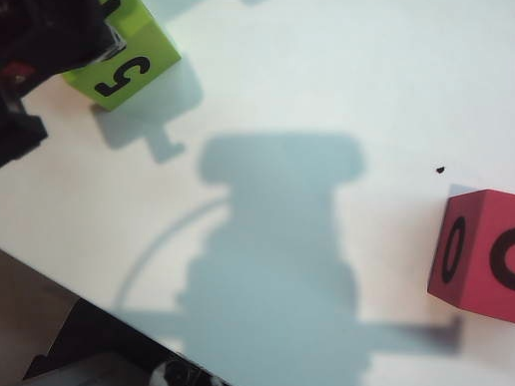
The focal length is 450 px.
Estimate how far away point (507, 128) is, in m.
0.229
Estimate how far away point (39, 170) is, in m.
0.272
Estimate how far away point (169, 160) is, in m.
0.258
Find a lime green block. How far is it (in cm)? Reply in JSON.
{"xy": [113, 80], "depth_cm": 24.1}
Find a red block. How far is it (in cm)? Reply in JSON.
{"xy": [487, 261], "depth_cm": 18.3}
